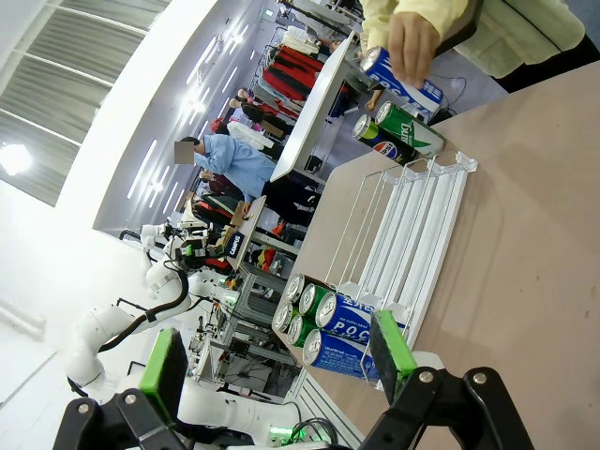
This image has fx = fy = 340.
Input: Could you estimate how far the surface at 248,323 is from the camera? Tell me briefly.
Output: Estimated at 2.96 m.
Input: If you measured from the camera, would the surface at 221,325 or the surface at 543,305 be closer? Tell me briefly.
Output: The nearer one is the surface at 543,305.
Input: Say how far the surface at 543,305 is from the surface at 67,163. Tell me briefly.
Output: Roughly 4.52 m.
